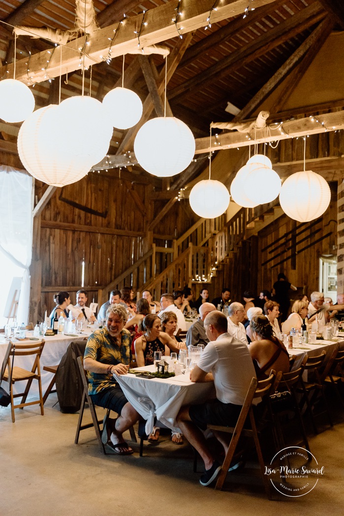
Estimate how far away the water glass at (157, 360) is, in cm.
432.4
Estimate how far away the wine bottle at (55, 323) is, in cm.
657.4
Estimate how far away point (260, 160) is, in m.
6.473
